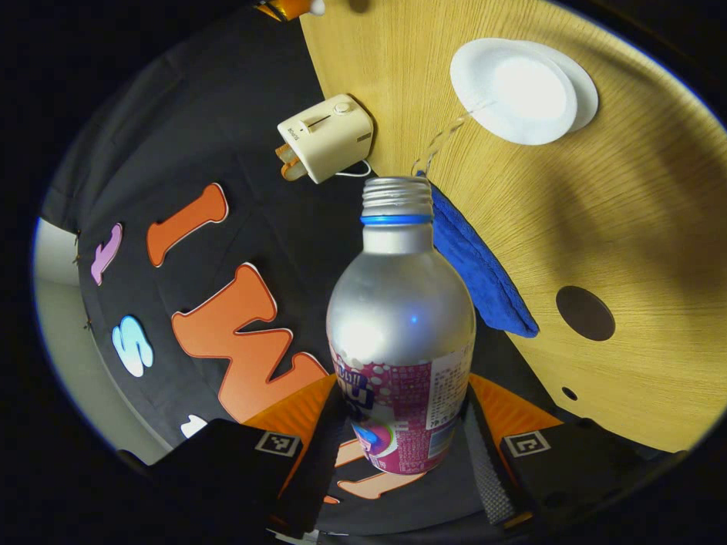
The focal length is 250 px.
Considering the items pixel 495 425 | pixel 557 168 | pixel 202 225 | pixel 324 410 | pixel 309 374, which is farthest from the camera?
pixel 202 225

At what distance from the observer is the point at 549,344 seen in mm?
287

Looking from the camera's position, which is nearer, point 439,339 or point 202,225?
point 439,339

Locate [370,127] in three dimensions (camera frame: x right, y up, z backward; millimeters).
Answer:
(2, 283, -358)

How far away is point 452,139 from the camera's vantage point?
22.0 centimetres

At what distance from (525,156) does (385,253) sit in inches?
6.59

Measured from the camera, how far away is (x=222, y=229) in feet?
1.81

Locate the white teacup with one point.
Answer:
(515,91)

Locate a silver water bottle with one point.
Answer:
[399,326]

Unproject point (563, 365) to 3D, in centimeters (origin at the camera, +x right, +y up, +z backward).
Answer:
(31.5, -17.4, -27.1)

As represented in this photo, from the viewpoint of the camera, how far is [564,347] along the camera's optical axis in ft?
0.82

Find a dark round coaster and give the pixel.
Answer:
(584, 313)

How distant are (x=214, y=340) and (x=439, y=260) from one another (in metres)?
0.57

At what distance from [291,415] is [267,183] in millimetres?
639

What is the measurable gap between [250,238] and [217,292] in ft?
0.53

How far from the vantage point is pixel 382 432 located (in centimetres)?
8.5

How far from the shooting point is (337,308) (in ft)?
0.29

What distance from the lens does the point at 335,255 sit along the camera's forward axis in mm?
512

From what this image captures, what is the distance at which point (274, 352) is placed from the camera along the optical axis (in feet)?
1.51

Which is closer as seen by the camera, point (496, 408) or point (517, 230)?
point (496, 408)
